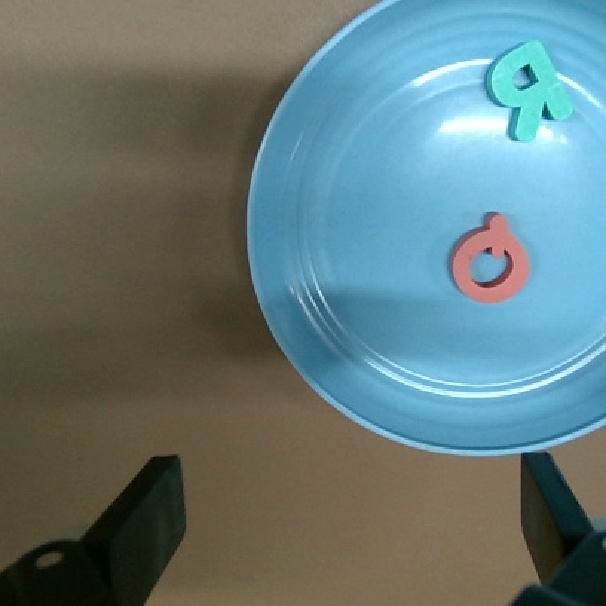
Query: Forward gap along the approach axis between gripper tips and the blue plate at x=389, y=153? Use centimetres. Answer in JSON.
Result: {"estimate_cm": 8.2}
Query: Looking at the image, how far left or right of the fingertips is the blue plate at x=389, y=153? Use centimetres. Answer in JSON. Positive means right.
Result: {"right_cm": 1.1}
